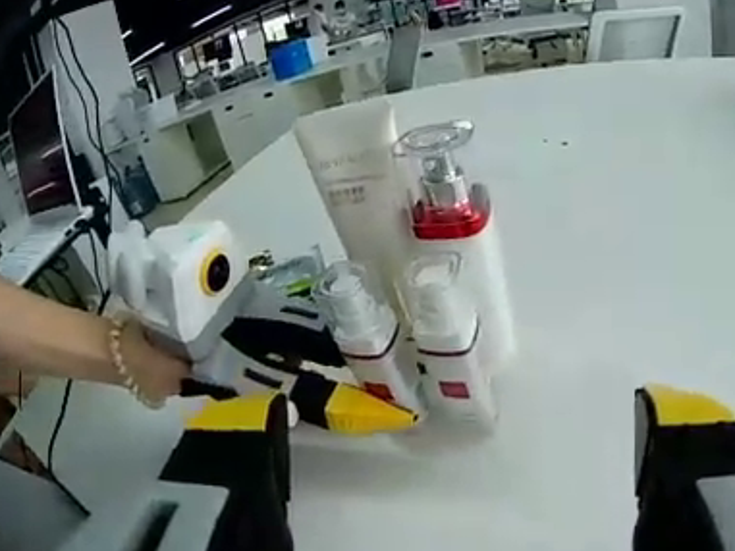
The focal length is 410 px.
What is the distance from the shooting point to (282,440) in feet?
0.331

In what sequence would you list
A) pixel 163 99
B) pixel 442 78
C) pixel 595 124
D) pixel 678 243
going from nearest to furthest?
pixel 678 243 → pixel 595 124 → pixel 442 78 → pixel 163 99

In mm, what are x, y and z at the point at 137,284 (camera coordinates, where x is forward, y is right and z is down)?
(207, -133, 10)

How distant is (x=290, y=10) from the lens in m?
4.796

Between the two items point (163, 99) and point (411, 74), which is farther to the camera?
point (163, 99)

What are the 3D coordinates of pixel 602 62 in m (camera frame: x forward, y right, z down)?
(0.835, 0.609, -0.565)

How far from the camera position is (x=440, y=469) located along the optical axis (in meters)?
0.220

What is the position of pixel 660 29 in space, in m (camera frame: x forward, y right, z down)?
(0.816, 0.859, -0.738)

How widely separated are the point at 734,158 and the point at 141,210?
4.302 metres

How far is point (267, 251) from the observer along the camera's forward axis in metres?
0.519

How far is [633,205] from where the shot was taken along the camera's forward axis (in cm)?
34.1

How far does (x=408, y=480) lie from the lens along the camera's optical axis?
22.2cm

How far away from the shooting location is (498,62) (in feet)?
12.143

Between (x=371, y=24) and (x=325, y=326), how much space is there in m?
5.622

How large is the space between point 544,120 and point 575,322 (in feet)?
1.521

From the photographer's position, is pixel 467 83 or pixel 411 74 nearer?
pixel 467 83

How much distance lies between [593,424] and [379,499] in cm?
13.4

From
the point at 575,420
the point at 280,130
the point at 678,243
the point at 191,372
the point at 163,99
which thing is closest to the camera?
the point at 575,420

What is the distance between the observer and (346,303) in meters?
0.182

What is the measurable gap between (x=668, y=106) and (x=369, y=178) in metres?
0.625

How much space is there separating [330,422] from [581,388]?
153mm

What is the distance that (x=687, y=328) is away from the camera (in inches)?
8.48

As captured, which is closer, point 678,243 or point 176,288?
point 176,288
